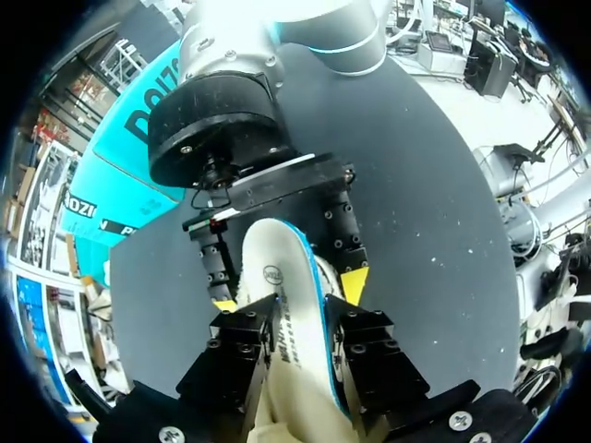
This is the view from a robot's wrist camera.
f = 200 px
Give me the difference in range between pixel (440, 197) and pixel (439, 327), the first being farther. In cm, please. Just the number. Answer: 3.0
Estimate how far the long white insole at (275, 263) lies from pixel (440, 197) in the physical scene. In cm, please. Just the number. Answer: 16.1
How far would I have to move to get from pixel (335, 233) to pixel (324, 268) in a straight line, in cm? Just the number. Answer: 2.6
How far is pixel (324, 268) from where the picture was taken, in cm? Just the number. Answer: 13.2
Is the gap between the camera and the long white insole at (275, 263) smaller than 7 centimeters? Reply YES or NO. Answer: NO.
